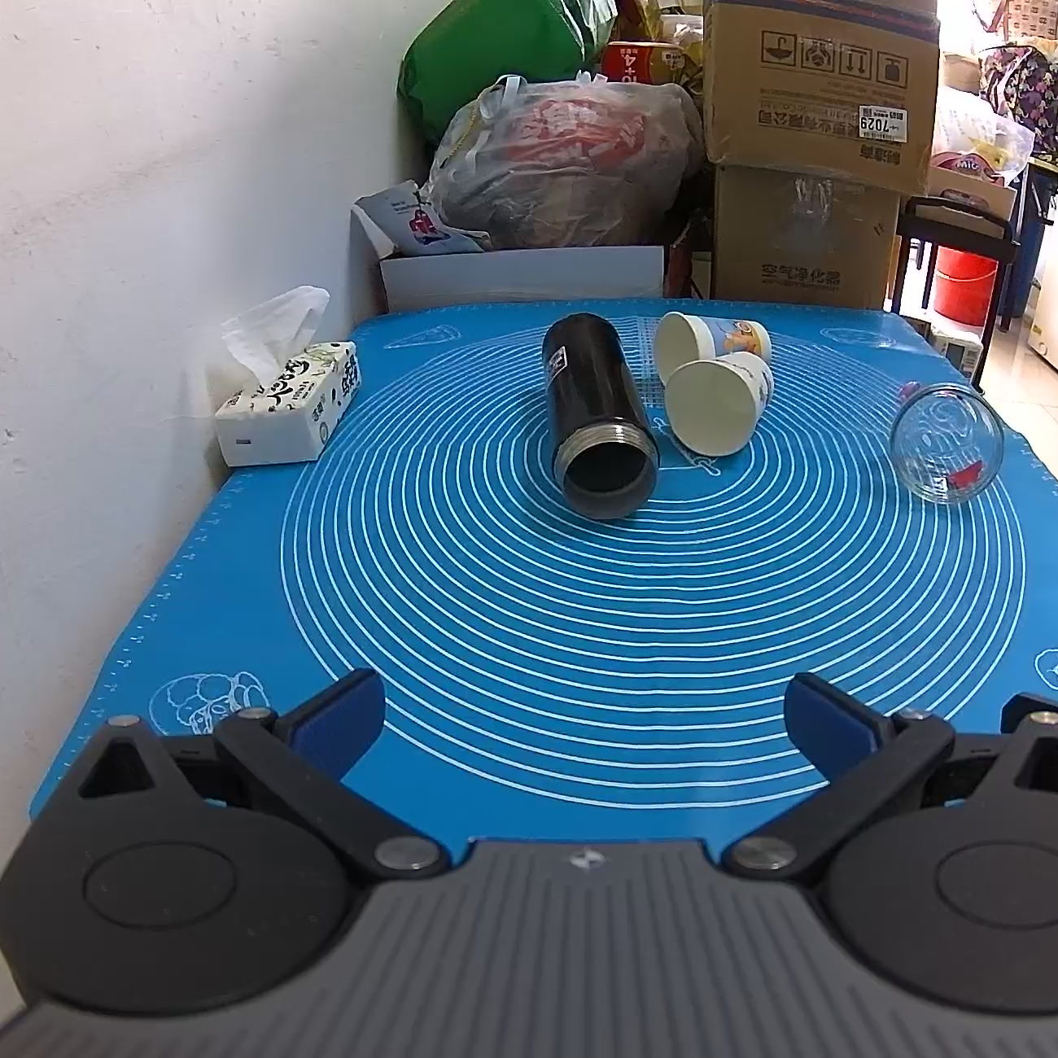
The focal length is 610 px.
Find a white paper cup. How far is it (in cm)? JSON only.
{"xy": [714, 402], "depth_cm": 40.9}
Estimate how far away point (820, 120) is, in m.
0.523
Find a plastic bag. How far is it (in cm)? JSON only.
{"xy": [570, 163], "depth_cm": 66.8}
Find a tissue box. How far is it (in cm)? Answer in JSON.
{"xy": [285, 420], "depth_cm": 42.2}
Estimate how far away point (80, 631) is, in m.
0.287
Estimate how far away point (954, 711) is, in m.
0.256
